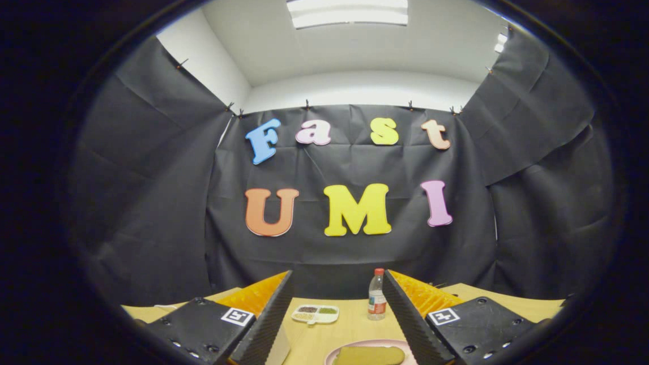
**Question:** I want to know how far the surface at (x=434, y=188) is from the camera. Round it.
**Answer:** That's 95 cm.

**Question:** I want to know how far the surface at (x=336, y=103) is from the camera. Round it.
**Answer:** That's 132 cm.

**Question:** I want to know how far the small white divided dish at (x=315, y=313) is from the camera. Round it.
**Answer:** That's 49 cm.

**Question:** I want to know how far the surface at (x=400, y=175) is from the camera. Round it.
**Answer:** That's 102 cm.

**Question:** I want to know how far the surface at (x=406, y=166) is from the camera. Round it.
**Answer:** That's 103 cm.

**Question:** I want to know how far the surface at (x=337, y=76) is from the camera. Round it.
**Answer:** That's 171 cm.

